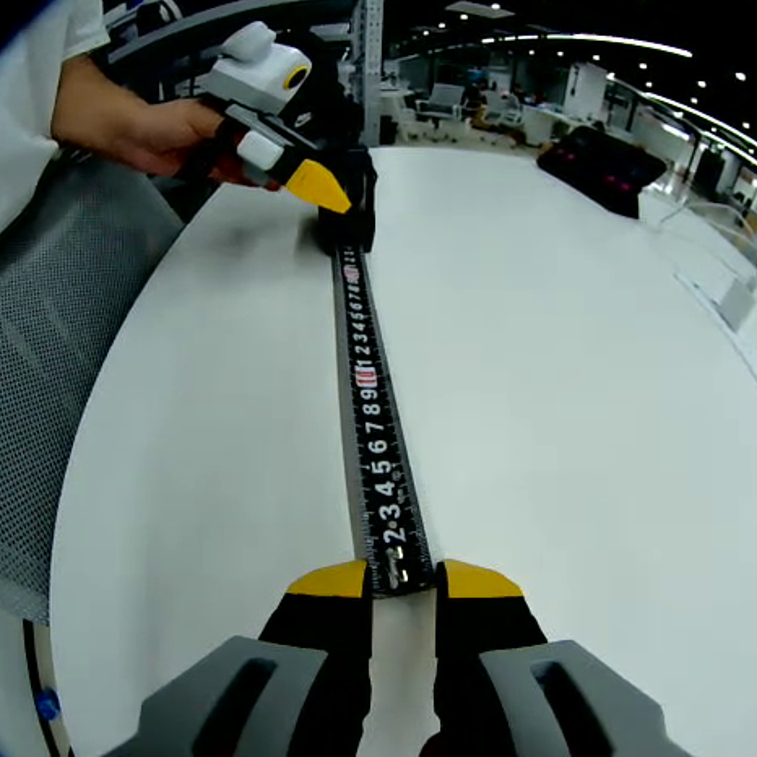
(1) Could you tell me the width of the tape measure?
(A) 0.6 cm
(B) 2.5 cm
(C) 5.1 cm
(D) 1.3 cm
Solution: (B)
